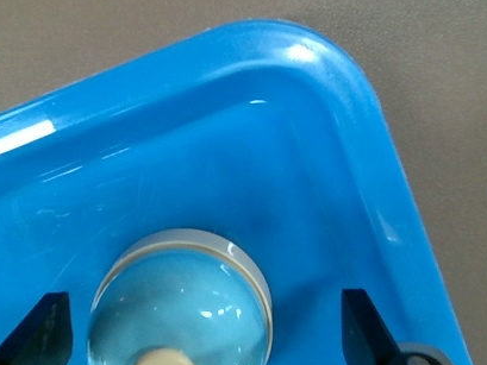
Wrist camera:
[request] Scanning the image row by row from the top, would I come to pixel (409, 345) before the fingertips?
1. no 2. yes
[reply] 1
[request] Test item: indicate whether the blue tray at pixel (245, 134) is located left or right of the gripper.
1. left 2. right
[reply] 2
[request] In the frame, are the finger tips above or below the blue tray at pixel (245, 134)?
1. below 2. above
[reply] 1
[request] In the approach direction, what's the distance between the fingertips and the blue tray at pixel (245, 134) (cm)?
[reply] 0.6 cm
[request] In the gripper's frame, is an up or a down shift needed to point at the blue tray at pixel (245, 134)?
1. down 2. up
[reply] 2
